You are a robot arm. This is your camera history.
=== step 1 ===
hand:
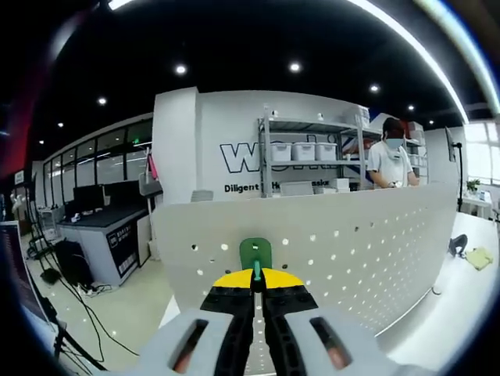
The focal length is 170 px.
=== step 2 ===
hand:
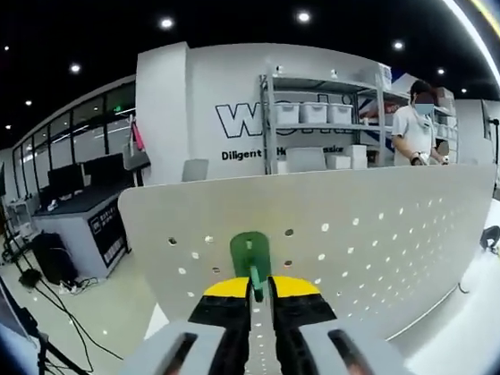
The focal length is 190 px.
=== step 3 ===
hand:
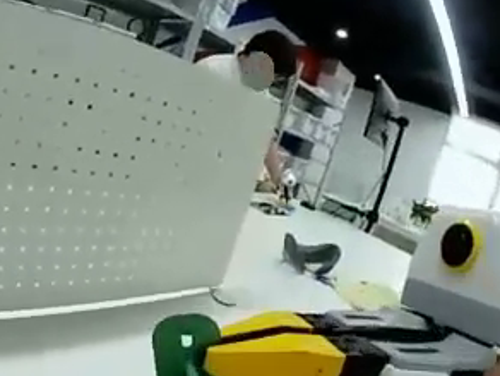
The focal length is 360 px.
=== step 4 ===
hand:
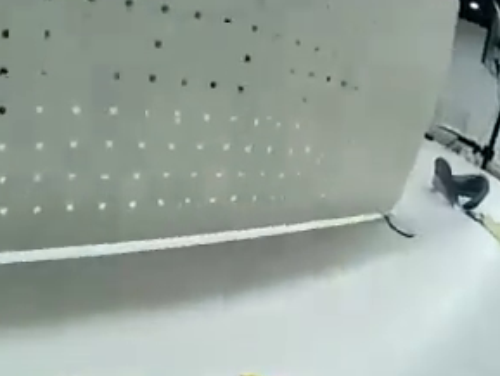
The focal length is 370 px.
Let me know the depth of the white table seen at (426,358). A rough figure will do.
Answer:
291 millimetres
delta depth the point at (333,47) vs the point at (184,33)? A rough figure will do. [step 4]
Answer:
89 millimetres
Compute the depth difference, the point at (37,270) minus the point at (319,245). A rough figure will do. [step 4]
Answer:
-177 millimetres
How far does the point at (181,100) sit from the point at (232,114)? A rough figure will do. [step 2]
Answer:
698 millimetres
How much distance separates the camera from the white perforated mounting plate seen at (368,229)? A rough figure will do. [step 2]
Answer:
124 millimetres
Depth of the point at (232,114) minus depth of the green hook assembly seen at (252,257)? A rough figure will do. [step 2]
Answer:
2242 millimetres
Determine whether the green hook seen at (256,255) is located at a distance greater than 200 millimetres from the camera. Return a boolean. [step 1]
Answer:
false
